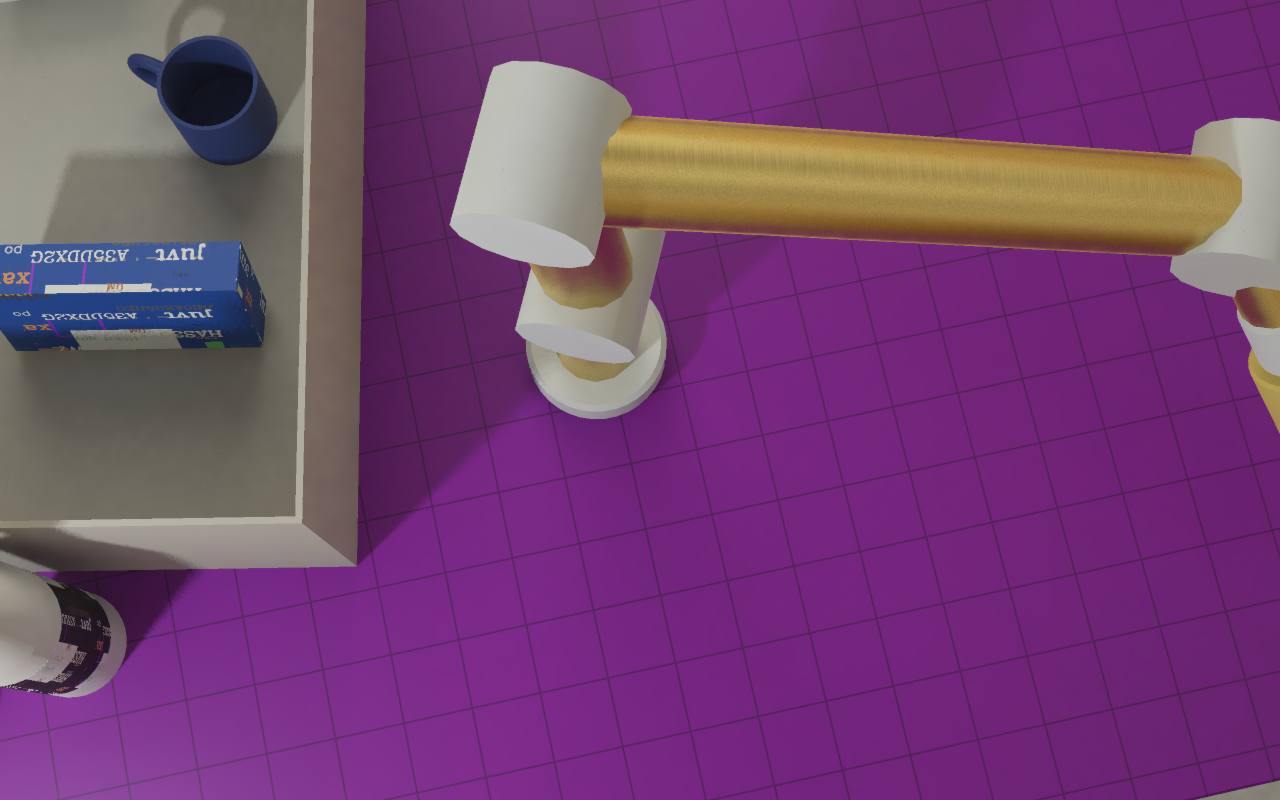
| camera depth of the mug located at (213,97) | 5 feet |
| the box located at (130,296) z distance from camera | 4 feet |
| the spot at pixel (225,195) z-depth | 4 feet |
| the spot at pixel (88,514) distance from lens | 4 feet |
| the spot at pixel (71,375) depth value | 4 feet |
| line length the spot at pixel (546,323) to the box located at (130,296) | 1 foot |
